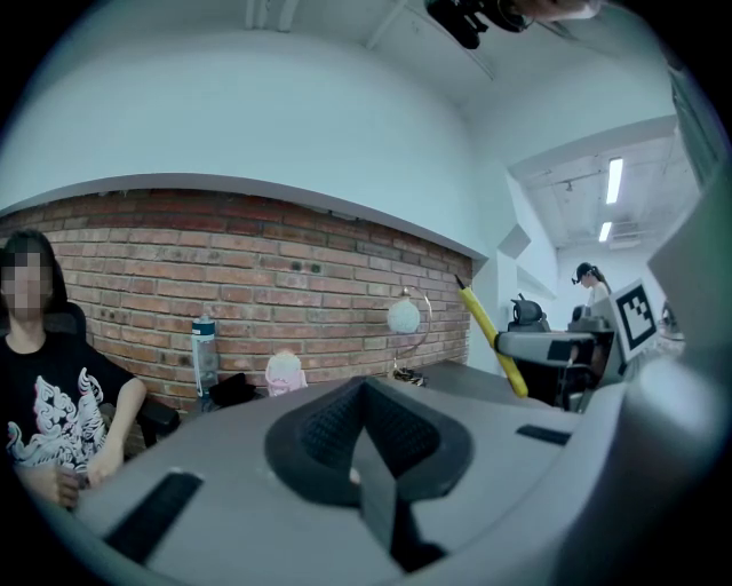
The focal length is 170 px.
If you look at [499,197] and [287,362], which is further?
[499,197]

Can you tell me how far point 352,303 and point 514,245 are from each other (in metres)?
1.22

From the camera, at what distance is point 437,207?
0.76m

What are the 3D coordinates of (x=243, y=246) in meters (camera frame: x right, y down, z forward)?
(-0.417, -0.157, 0.505)

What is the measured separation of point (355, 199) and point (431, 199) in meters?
0.42

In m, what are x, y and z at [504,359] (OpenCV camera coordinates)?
(0.157, 0.076, 0.156)

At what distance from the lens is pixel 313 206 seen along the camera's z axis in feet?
1.98

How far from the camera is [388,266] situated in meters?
0.78

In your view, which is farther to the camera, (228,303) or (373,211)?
(373,211)

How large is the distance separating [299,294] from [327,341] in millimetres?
207

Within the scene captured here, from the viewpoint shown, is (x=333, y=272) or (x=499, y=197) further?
(x=499, y=197)

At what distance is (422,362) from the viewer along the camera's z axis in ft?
2.86

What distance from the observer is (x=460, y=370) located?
0.79m

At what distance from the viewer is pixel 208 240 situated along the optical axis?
1.471 feet

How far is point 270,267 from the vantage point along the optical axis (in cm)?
54.9

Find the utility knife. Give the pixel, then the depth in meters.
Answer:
[483, 321], 0.174 meters

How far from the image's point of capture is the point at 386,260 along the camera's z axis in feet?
2.54

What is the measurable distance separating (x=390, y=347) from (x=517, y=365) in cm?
64.8
